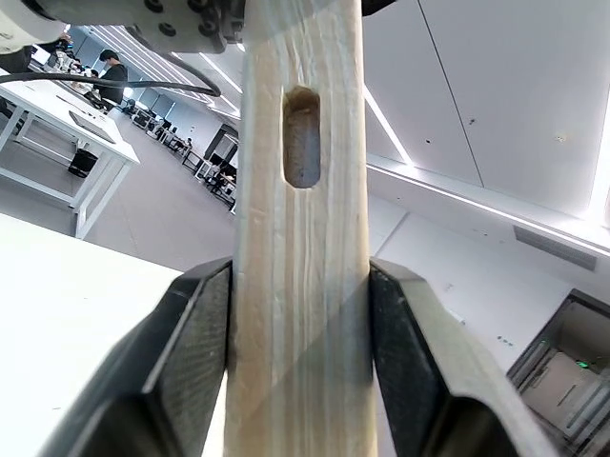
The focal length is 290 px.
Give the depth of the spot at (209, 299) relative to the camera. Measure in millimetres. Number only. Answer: 72
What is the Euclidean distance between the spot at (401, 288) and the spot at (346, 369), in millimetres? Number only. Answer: 29
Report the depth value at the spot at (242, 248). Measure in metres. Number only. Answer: 0.087
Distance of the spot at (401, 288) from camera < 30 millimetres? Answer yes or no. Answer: No.
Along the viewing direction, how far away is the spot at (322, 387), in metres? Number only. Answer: 0.080
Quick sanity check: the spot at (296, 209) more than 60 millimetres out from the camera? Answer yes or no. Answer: Yes.
